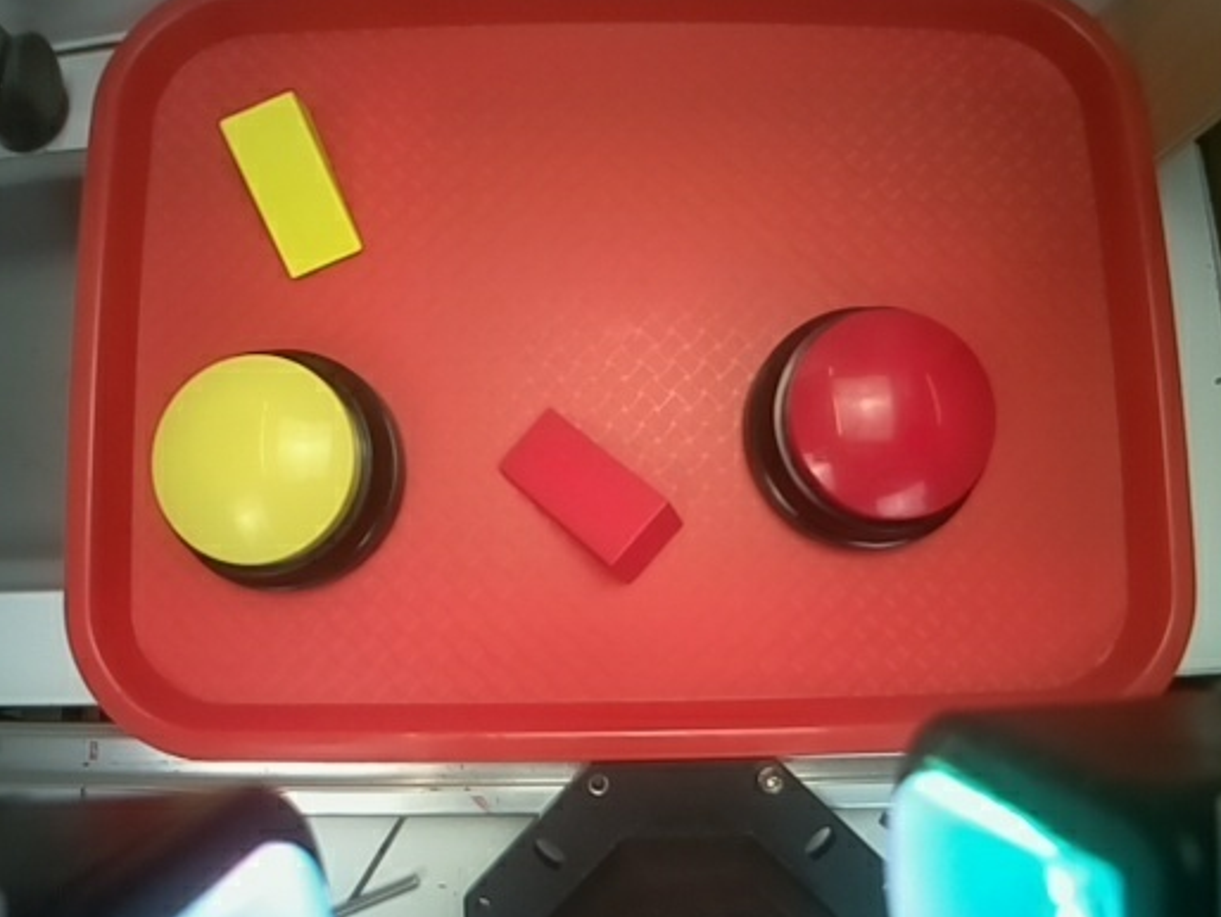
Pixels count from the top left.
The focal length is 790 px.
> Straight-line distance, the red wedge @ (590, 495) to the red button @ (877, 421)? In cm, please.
That's roughly 10 centimeters.
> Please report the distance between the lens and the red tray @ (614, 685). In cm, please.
Maybe 28 centimeters.
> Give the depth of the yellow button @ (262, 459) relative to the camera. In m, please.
0.25 meters, roughly.
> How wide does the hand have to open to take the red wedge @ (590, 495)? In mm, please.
Around 31 millimeters, I'd say.
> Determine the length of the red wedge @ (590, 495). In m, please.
It comes to about 0.06 meters.
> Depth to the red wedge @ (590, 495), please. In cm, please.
Looks like 27 centimeters.
